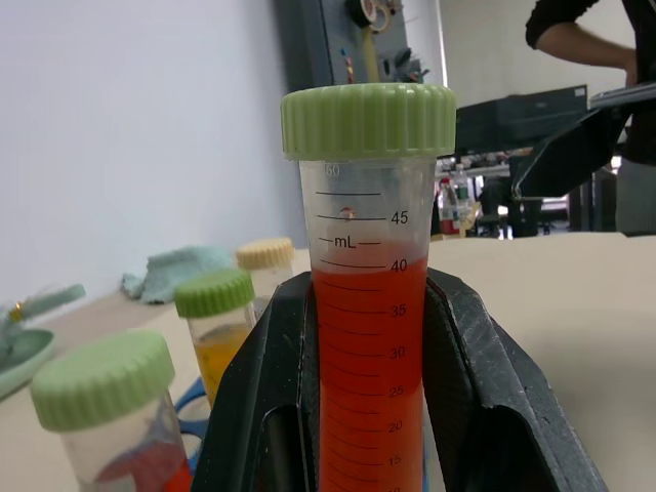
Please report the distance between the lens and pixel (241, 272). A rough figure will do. Maybe 18cm.
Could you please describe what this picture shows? A black gripper holds a clear, graduated tube of red liquid with a green cap, with other capped tubes, a teal cloth and a pale tabletop behind it.
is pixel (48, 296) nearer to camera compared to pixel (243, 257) no
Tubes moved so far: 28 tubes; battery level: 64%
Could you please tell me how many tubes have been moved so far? 28 tubes
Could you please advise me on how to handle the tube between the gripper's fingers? Keep it upright and grip it gently.
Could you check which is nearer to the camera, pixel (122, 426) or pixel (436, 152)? That would be pixel (436, 152).
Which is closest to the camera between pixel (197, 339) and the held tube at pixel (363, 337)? The held tube at pixel (363, 337) is nearer the lens.
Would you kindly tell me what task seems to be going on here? The gripper seems to be picking up or moving a capped tube of liquid.
